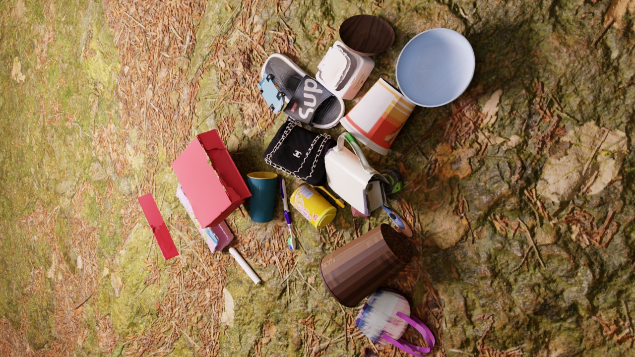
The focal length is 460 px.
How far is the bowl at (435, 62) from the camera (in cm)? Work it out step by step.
Endpoints: (395, 68), (475, 68)
Real size ≈ 15.8 cm
Apparent size = 475 - 395 = 80 px
Distance = focal length × real size / apparent size = 460 × 15.8 / 80 = 90.8 cm
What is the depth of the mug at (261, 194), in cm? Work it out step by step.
Endpoints: (262, 171), (265, 222)
Real size ≈ 13.3 cm
Apparent size = √((265 - 262)² + (222 - 171)²) = 51 px
Distance = focal length × real size / apparent size = 460 × 13.3 / 51 = 120.0 cm
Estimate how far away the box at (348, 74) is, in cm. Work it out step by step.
Endpoints: (365, 56), (338, 97)
Real size ≈ 10.9 cm
Apparent size = √((365 - 338)² + (97 - 56)²) = 49 px
Distance = focal length × real size / apparent size = 460 × 10.9 / 49 = 102.3 cm
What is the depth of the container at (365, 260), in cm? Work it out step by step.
Endpoints: (329, 292), (403, 234)
Real size ≈ 20.8 cm
Apparent size = √((403 - 329)² + (292 - 234)²) = 94 px
Distance = focal length × real size / apparent size = 460 × 20.8 / 94 = 101.8 cm
